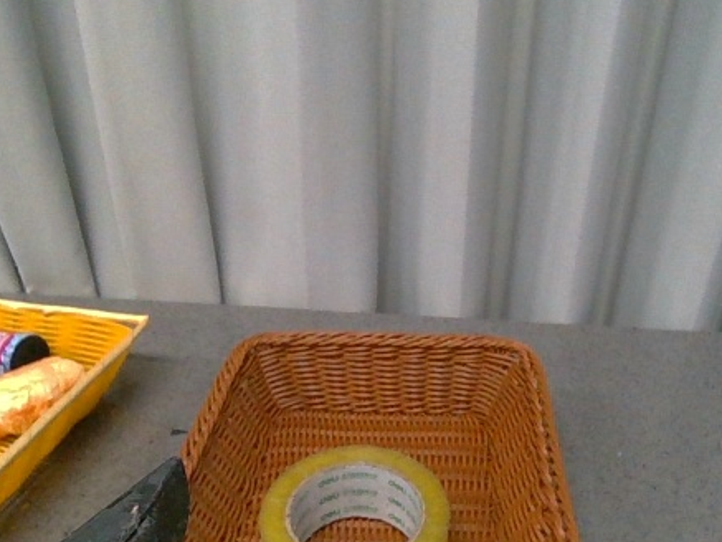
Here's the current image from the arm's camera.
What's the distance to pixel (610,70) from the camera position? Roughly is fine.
58cm
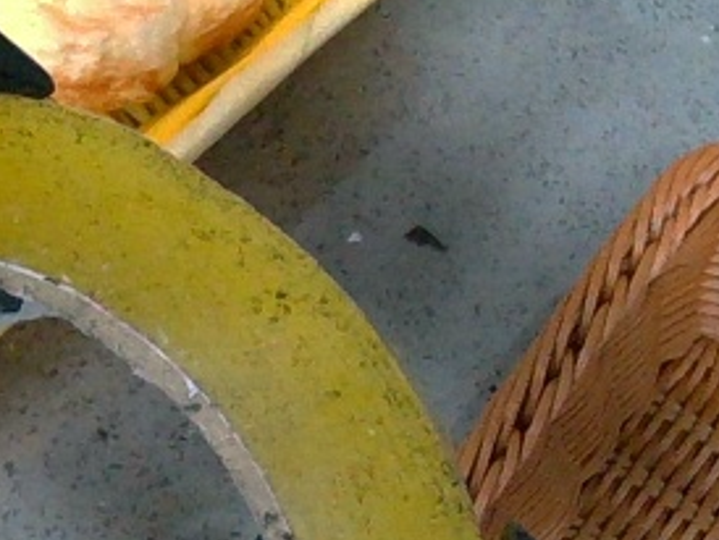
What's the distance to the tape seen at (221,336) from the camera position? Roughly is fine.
9cm
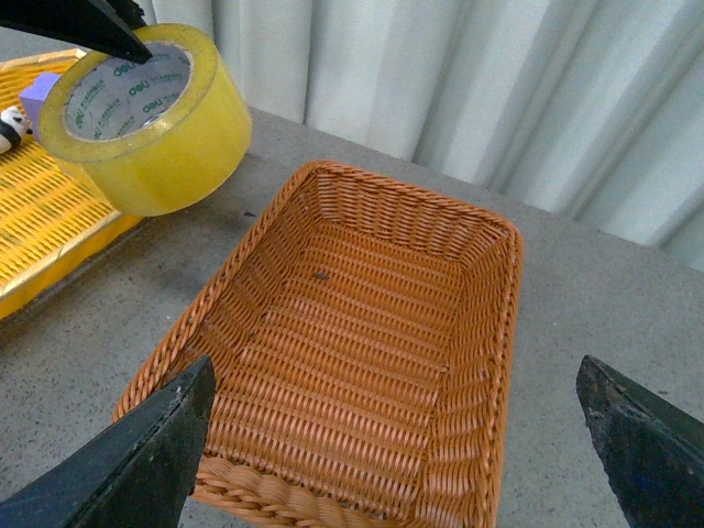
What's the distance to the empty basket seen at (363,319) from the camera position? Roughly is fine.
41cm
